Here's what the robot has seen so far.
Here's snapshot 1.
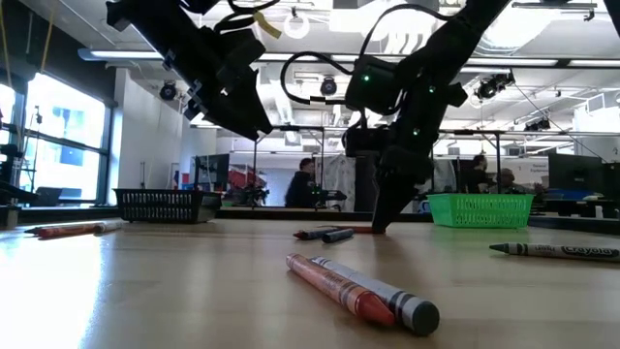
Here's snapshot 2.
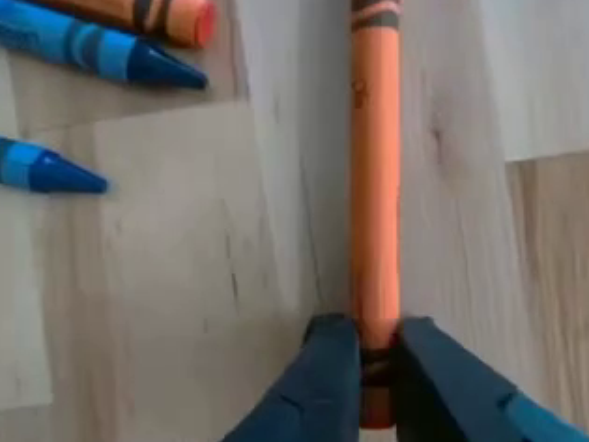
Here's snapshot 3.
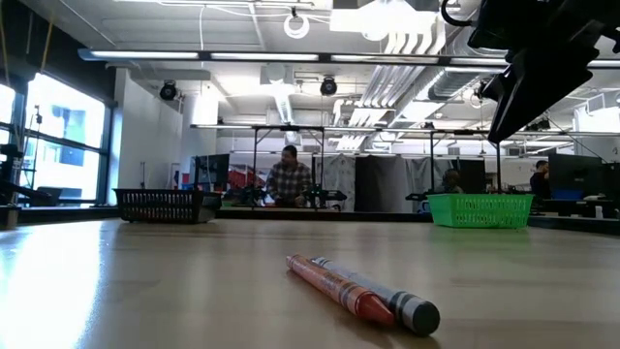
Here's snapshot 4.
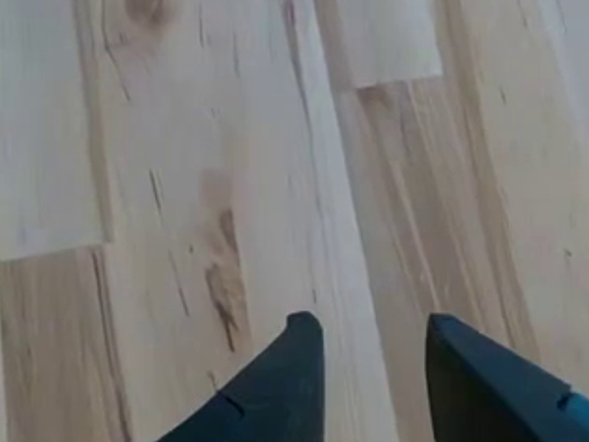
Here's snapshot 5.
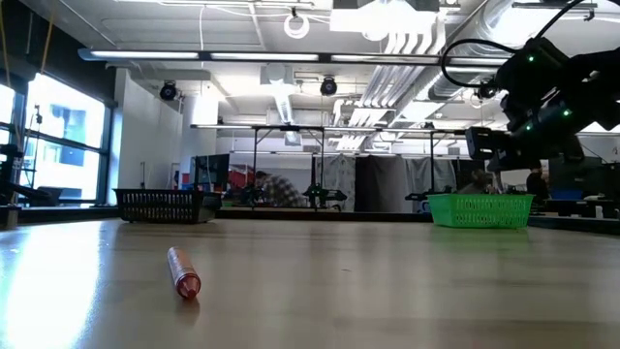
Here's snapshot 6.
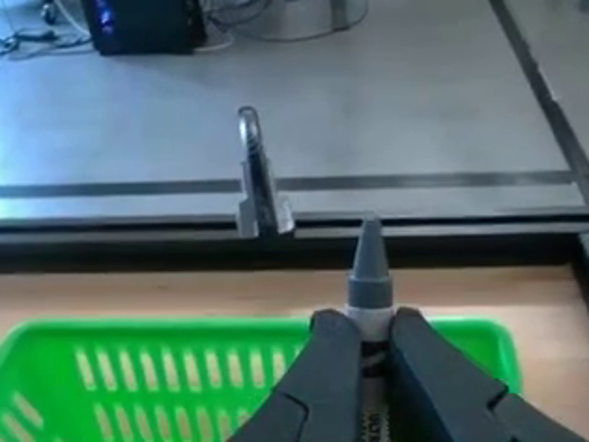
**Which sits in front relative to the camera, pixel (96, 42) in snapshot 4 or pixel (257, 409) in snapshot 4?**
pixel (257, 409) in snapshot 4

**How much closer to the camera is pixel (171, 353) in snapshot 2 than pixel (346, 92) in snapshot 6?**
92.2 inches

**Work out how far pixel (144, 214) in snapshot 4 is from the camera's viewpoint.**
8.9 inches

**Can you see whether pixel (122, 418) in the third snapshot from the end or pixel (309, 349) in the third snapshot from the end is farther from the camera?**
pixel (122, 418) in the third snapshot from the end

